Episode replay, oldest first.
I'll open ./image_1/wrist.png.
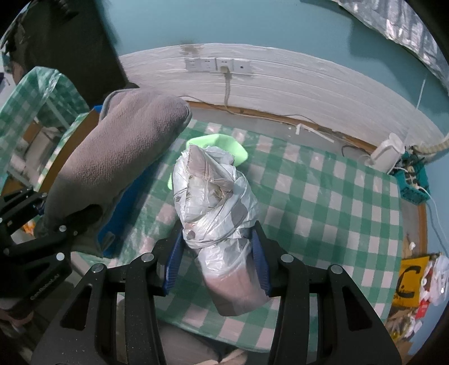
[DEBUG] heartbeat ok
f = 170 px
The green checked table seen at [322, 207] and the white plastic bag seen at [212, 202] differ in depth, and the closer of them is the white plastic bag.
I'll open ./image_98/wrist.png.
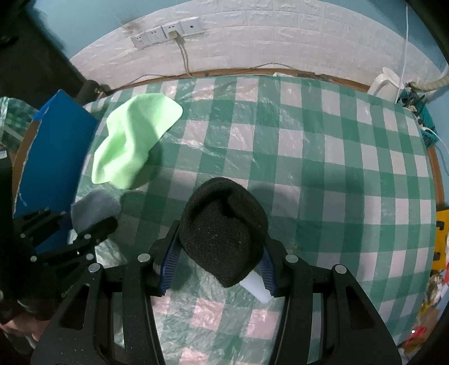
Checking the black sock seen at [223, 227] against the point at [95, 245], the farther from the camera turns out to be the point at [95, 245].
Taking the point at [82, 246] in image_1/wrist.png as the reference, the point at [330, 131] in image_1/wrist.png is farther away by 660 mm.
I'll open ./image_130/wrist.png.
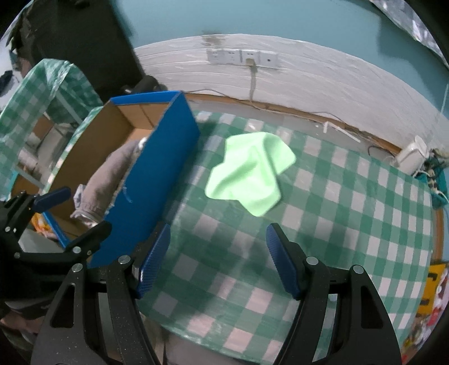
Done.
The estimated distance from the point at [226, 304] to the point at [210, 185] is 184 mm.
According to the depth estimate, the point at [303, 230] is 239 mm from the camera.
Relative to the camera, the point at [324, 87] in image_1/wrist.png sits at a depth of 585 mm.
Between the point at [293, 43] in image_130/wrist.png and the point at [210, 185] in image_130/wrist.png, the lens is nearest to the point at [210, 185] in image_130/wrist.png.
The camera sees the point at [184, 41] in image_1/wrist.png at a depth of 617 mm.
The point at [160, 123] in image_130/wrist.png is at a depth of 224 mm.
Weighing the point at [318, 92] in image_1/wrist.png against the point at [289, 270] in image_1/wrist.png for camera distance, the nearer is the point at [289, 270] in image_1/wrist.png.
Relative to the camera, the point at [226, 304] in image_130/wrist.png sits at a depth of 200 mm.
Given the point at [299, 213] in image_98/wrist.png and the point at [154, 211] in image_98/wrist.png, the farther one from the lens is the point at [154, 211] in image_98/wrist.png.
